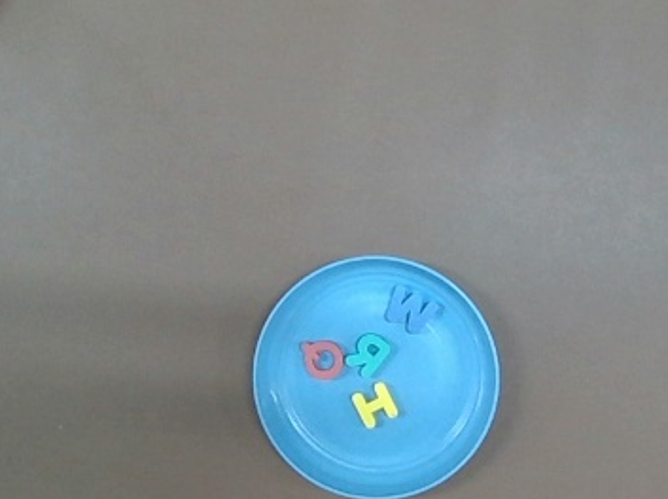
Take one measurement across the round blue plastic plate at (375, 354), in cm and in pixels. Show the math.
Actual size ≈ 19.7 cm
Edge pixels: (254, 378), (498, 378)
Apparent size = 498 - 254 = 244 px
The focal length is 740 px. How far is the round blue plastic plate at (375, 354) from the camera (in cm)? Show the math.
Distance from the camera = focal length * actual size / apparent size = 740 * 19.7 / 244 = 59.7 cm
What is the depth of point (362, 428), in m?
0.605
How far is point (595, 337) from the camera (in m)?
0.604
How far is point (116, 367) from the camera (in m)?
0.615
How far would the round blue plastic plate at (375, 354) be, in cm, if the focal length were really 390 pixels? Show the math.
Distance from the camera = focal length * actual size / apparent size = 390 * 19.7 / 244 = 31.5 cm
